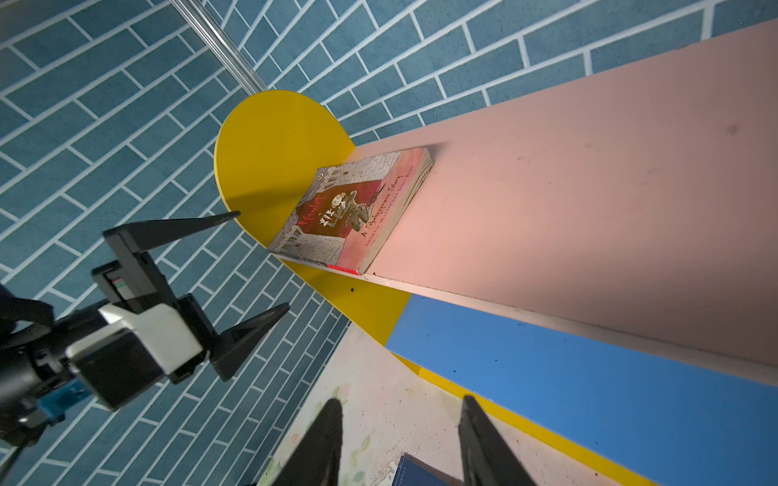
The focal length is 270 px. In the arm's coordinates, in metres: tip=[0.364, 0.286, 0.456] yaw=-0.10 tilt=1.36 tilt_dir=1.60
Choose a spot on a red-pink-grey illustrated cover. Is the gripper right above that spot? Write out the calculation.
Red-pink-grey illustrated cover: pixel (353, 211)
Where the gripper would land: (439, 442)
Gap right in the picture ≈ -0.059 m
Gap up in the picture ≈ 0.191 m
Picture right, in the arm's axes = (cos(yaw), sin(yaw)) = (cos(-0.10), sin(-0.10)) = (0.995, -0.100)
Picture up, in the arm's axes = (-sin(yaw), cos(yaw)) = (0.100, 0.995)
Move = gap right * picture right + gap up * picture up = -0.059 * (0.995, -0.100) + 0.191 * (0.100, 0.995) = (-0.040, 0.196) m
Goal = tip + move = (0.364, 0.286) + (-0.040, 0.196) = (0.324, 0.482) m
Length of the move = sqrt((-0.040)^2 + 0.196^2) = 0.200 m
Lined up (within 0.02 m)? 0.200 >= 0.02, so no
